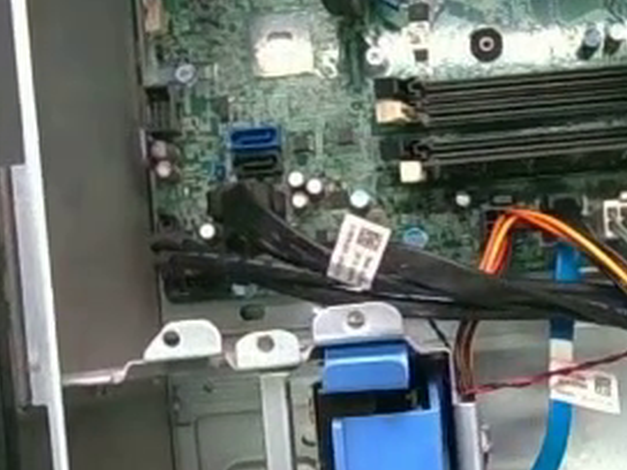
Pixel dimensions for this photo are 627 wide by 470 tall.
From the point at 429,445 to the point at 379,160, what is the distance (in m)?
0.163

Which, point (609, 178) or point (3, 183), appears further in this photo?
point (609, 178)

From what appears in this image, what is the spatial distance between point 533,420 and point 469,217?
0.079m

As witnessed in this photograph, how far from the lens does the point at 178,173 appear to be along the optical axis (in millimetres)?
330

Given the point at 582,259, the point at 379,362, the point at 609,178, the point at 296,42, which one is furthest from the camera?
the point at 296,42

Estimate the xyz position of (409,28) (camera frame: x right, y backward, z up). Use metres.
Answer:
(0.034, -0.328, 0.072)

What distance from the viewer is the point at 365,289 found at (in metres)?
0.258

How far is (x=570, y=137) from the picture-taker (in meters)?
0.308

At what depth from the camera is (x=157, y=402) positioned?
1.056 feet

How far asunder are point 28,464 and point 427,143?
186 millimetres

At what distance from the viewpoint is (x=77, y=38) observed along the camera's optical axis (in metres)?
0.260

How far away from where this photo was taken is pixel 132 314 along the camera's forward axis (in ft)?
0.927

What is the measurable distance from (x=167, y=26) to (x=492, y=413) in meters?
0.180

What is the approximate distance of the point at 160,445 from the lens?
0.317 metres

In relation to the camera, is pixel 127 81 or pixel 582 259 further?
pixel 127 81

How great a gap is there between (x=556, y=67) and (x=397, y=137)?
0.061 metres

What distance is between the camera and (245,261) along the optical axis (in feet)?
0.886

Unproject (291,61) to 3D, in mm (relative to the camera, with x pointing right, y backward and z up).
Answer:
(-7, -331, 60)

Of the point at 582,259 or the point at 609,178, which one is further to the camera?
the point at 609,178

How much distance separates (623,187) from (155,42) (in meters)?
0.170

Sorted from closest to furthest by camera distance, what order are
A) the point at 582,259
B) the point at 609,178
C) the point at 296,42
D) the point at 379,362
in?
the point at 379,362, the point at 582,259, the point at 609,178, the point at 296,42

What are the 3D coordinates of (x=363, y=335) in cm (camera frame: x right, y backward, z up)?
(1.0, -17.7, -2.0)

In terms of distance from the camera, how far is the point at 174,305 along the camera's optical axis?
13.03 inches
